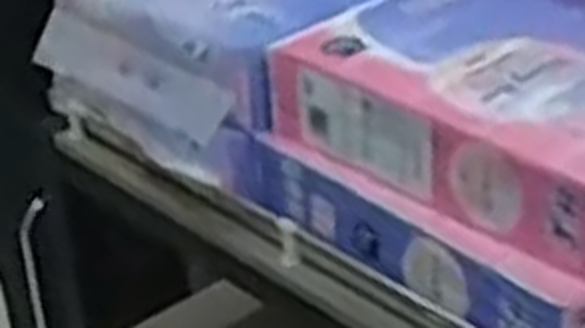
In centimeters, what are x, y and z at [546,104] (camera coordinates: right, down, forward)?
(20.7, -4.9, 109.4)

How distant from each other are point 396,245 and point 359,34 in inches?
7.77

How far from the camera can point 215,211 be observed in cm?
127.7

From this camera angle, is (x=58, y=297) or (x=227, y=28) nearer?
(x=227, y=28)

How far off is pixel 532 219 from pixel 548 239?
0.02 m

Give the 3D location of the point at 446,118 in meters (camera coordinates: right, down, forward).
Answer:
(0.123, -0.037, 1.075)

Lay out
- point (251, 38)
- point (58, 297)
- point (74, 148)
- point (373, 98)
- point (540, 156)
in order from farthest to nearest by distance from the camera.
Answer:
point (58, 297) > point (74, 148) > point (251, 38) > point (373, 98) > point (540, 156)

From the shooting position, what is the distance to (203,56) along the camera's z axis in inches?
48.89

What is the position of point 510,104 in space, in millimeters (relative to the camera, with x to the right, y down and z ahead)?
(176, -49, 1085)

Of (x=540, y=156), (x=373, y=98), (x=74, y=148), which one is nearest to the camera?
(x=540, y=156)

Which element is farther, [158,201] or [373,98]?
[158,201]

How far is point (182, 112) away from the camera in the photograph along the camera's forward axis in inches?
50.35

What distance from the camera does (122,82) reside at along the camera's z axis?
1339 millimetres

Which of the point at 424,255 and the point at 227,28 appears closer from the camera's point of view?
the point at 424,255

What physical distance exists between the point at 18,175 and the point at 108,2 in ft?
2.04

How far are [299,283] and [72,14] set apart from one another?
0.38 meters

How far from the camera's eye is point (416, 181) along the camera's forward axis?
3.626 ft

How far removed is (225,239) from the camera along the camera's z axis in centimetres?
125.2

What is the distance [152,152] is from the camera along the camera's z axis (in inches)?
51.87

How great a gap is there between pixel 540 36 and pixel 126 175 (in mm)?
438

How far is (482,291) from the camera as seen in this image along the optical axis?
1.05m

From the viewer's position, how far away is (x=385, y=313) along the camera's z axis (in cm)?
112.5

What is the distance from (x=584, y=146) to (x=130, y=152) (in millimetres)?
515
